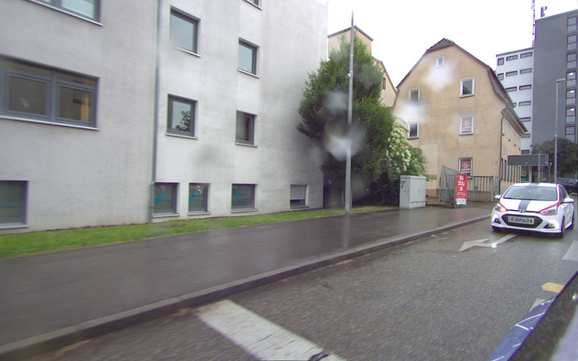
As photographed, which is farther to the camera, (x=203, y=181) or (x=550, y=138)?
(x=550, y=138)

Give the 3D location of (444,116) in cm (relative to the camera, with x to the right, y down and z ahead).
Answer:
(1244, -457, 2331)

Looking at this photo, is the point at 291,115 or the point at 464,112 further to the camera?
the point at 464,112

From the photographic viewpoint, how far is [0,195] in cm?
741

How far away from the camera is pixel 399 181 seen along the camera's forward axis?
15538mm

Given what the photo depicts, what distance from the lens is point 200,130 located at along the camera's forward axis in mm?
11058

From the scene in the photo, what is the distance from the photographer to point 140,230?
735cm

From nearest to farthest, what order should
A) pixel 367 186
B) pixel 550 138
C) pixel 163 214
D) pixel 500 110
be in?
pixel 163 214 < pixel 367 186 < pixel 500 110 < pixel 550 138

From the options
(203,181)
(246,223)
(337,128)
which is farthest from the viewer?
(337,128)

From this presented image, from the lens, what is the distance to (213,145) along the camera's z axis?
11446 mm

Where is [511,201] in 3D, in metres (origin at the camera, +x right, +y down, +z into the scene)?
(6.86, 0.70, 9.05)

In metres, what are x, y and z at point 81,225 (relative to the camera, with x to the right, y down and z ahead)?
(-5.71, 1.29, 8.36)

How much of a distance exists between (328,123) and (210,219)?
7349 mm

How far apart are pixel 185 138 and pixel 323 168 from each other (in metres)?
6.45

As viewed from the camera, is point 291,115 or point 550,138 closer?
point 291,115

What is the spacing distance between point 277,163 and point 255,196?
1.91 meters

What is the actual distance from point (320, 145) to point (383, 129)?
9.14 feet

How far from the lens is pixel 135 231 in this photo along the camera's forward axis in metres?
7.37

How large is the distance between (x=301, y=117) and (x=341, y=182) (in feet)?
12.7

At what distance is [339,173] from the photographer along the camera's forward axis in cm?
1346

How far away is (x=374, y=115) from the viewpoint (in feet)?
40.6

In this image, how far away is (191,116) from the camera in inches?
430

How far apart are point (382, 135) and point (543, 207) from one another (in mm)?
6350
